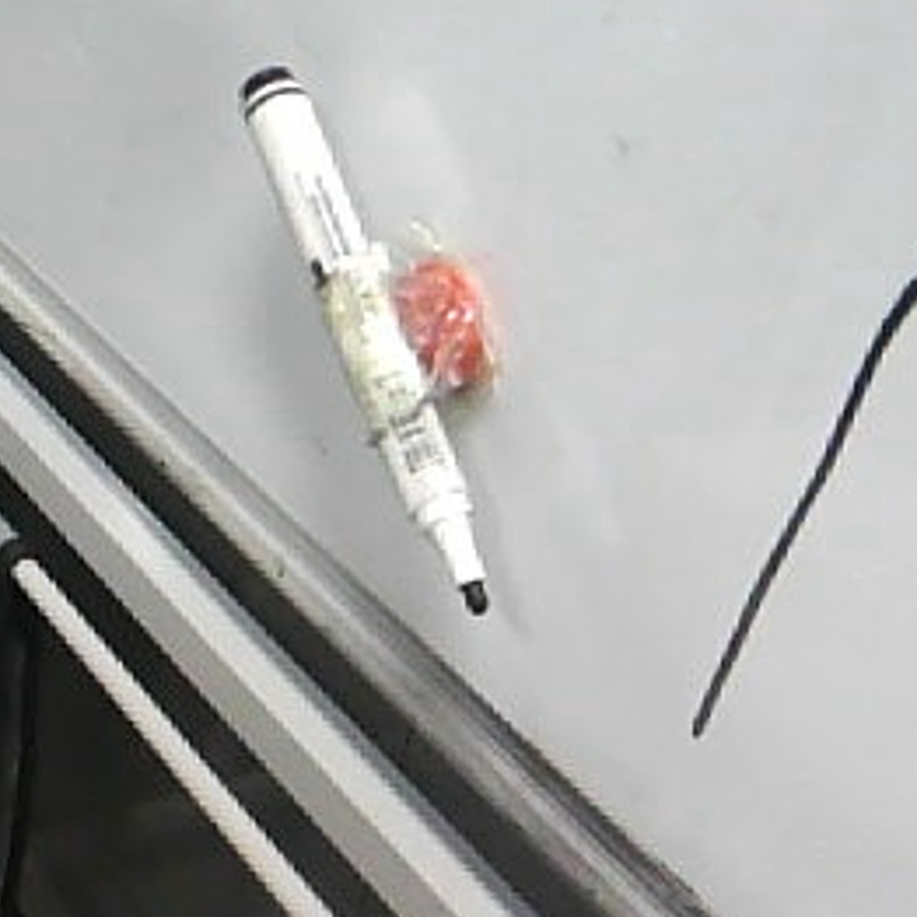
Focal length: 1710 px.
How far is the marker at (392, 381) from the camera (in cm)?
40.6
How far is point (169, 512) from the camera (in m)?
0.53
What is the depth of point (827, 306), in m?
0.30
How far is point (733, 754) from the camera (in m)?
0.34
